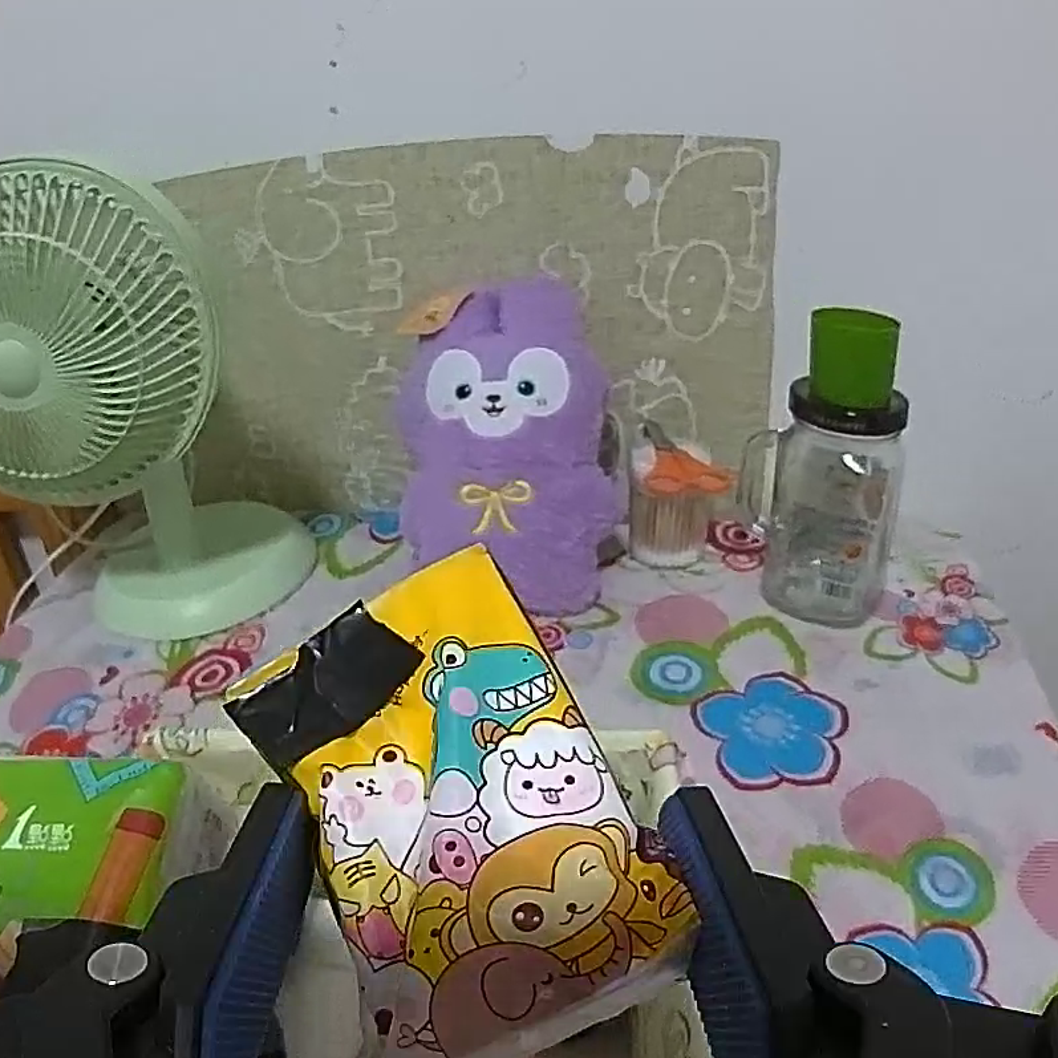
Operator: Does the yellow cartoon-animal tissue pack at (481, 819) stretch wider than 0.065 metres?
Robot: no
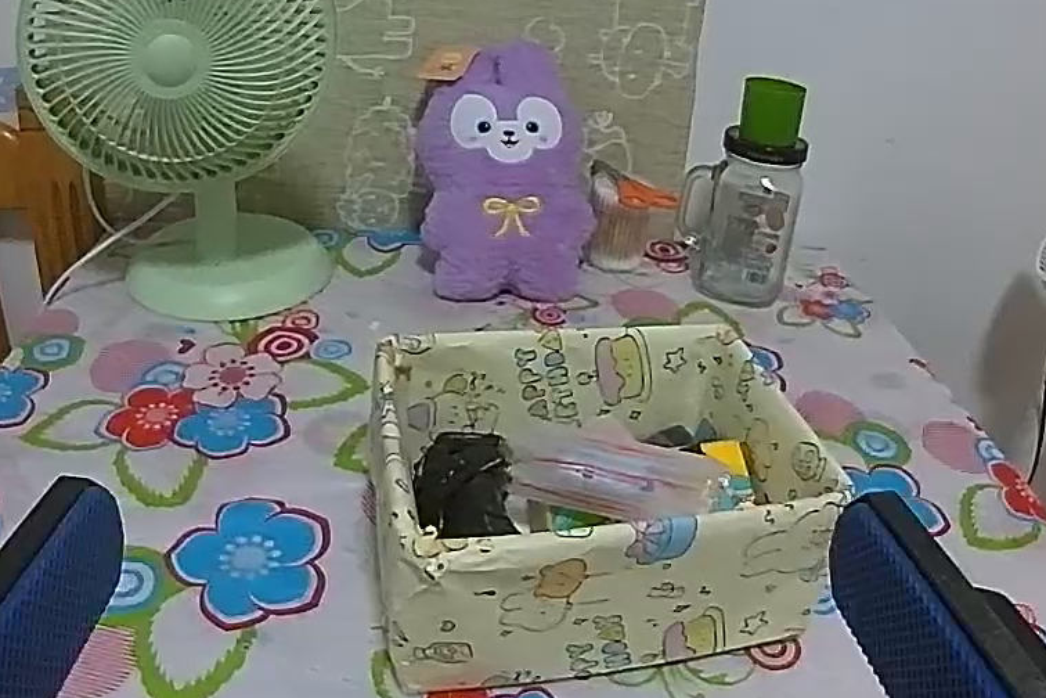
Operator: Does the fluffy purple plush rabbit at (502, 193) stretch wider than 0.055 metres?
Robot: yes
